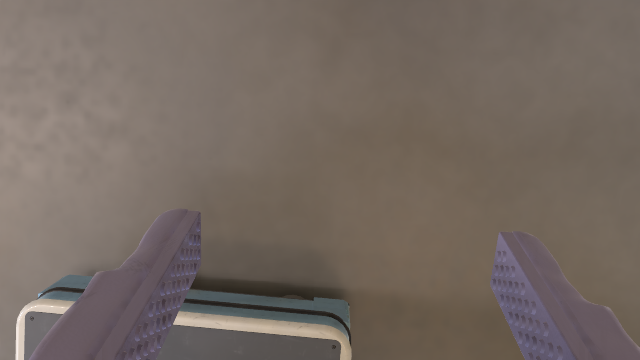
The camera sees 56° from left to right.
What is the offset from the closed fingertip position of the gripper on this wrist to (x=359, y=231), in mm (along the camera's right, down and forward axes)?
(70, 82, 1010)

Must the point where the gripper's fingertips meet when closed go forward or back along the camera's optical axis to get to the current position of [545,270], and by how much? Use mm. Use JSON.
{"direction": "back", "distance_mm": 26}

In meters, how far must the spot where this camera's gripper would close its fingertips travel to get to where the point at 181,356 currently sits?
0.896

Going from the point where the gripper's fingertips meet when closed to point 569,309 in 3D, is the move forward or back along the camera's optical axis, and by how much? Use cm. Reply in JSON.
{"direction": "back", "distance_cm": 4.3}

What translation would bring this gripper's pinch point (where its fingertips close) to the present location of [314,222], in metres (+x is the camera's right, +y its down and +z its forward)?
(-0.018, 0.064, 1.010)

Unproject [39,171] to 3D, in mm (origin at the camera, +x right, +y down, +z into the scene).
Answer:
(-548, -17, 1178)

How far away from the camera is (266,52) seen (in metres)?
1.135

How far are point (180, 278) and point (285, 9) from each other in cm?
103.5

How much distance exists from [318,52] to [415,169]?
0.948ft

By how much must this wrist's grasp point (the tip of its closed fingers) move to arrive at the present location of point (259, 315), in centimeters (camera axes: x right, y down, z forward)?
(-10.9, 20.9, 84.4)

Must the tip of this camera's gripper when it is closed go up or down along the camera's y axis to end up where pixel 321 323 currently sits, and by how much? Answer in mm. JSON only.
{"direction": "down", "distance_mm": 219}

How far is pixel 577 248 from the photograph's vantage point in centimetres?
117.1

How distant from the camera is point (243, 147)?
1.161 m

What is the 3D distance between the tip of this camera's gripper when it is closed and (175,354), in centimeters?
89.7

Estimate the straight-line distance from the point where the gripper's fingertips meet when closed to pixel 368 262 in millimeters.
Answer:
1032

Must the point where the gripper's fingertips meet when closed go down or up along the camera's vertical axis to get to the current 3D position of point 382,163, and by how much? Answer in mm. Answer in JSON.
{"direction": "up", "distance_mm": 51}

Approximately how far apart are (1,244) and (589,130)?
1167mm

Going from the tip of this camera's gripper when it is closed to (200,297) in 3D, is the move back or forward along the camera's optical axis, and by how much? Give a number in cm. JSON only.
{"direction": "forward", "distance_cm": 92.9}

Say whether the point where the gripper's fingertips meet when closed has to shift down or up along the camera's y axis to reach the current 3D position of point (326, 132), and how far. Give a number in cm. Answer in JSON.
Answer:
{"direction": "up", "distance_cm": 11.0}

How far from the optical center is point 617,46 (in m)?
1.117
